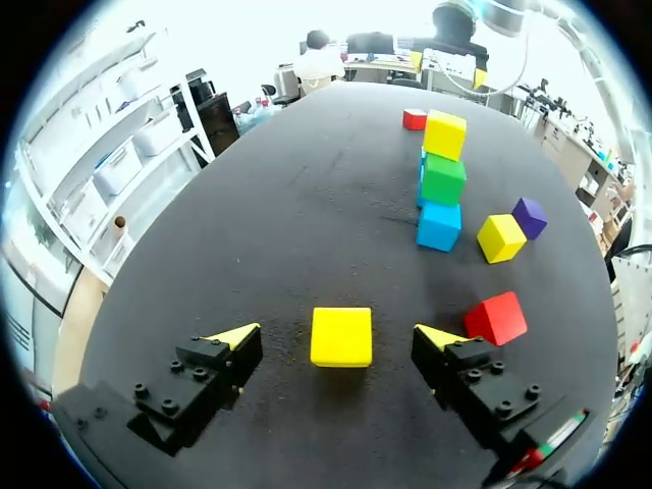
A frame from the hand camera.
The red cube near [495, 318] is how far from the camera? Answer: The depth is 0.10 m.
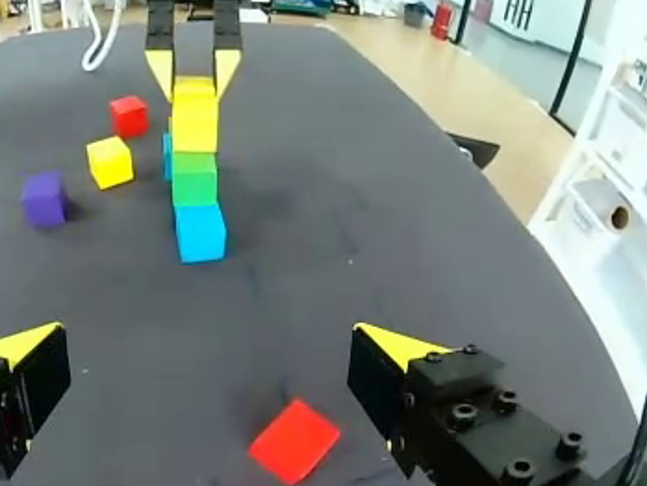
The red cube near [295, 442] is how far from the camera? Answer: The depth is 0.17 m.
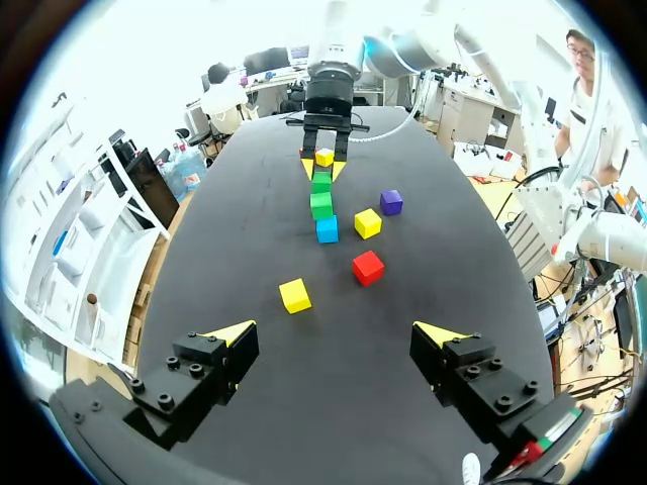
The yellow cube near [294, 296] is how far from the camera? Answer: The depth is 0.25 m.
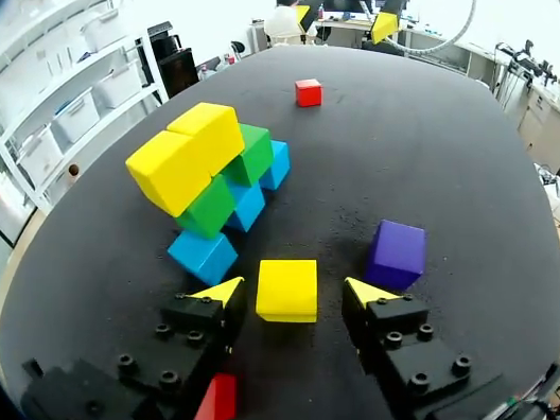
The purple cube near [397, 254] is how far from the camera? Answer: The depth is 0.11 m.
